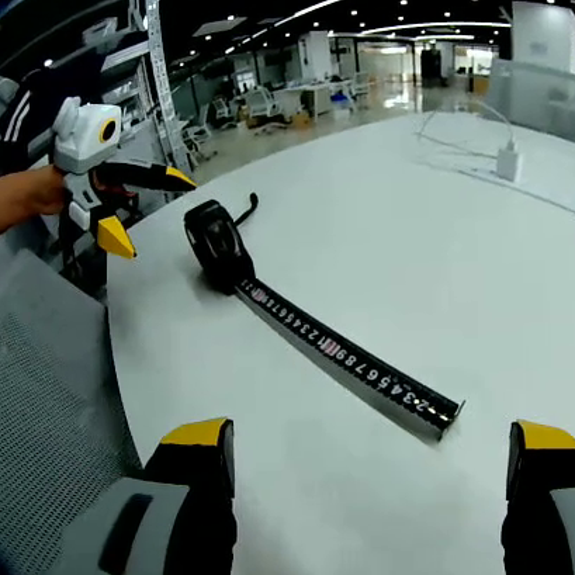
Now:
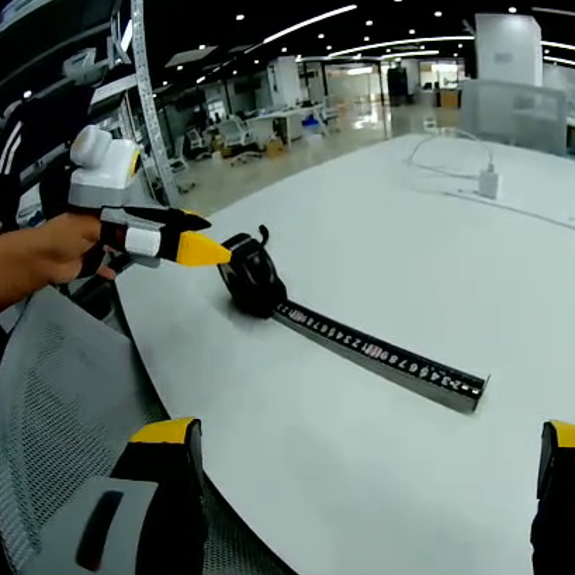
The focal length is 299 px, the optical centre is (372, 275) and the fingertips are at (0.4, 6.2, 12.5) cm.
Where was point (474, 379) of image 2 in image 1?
[444, 401]
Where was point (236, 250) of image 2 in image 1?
[202, 217]
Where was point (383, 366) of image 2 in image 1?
[336, 367]
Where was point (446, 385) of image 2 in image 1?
[408, 404]
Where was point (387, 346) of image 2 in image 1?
[346, 343]
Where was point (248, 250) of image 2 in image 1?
[212, 218]
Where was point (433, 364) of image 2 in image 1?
[397, 374]
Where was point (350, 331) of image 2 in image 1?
[309, 319]
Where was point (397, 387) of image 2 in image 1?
[350, 394]
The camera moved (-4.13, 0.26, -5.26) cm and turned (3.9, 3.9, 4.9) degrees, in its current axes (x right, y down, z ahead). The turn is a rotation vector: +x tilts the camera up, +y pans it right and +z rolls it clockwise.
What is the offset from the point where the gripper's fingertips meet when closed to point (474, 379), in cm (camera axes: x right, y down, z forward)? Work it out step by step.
Same point in image 1: (444, 401)
Lens distortion: large, but it mostly cancels out here
With the camera's turn undone = (444, 401) rotated by (-3.9, -3.9, -4.9) degrees = (436, 418)
Disparity in y = 418 - 379 = 39 px
Pixels from centre = 418 - 275 = 143 px
Depth = (focal length * move down - pixels from centre * move ahead) / disparity = (299 * 0.26 - 143 * (-5.26)) / 39 = (77.74 - (-752.18)) / 39 = 829.92 / 39 = 21.3 cm
Right of the camera ~ 7.9 cm
Down from the camera ~ 8.1 cm
From the fingertips = (right, down, depth) - fingertips = (7.9, 8.1, 21.3) - (0.4, 6.2, 12.5) = (7.5, 1.9, 8.8) cm
Is that point where the fingertips would close? no
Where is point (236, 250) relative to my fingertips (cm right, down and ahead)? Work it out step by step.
Same point in image 1: (202, 217)
Lens distortion: too large to triangulate
Estimated depth ~ 29.3 cm
Right of the camera ~ -14.4 cm
Down from the camera ~ -2.6 cm
From the fingertips = (right, down, depth) - fingertips = (-14.4, -2.6, 29.3) - (0.4, 6.2, 12.5) = (-14.8, -8.8, 16.8) cm
Is that point where the fingertips would close? no
